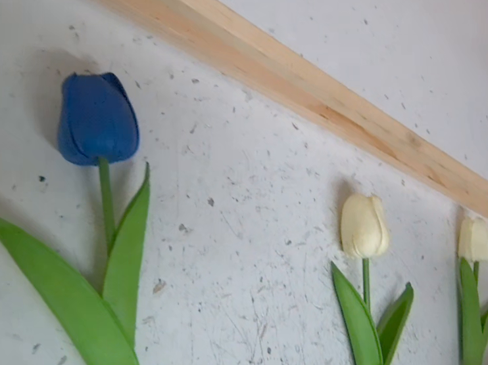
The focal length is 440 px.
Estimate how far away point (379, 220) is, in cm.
31.2
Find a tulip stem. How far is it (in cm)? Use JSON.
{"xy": [106, 190], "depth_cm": 21.0}
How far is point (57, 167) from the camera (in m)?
0.212
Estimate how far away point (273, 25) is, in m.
0.319
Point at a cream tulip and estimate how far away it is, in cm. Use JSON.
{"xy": [365, 234], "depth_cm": 30.9}
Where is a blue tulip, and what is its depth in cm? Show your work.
Position in the image: (98, 130)
Endpoints: (98, 75), (98, 163)
Apparent size = 163 - 75 = 88 px
Actual size ~ 3.9 cm
Distance from the camera = focal length * actual size / apparent size = 440 * 3.9 / 88 = 19.5 cm
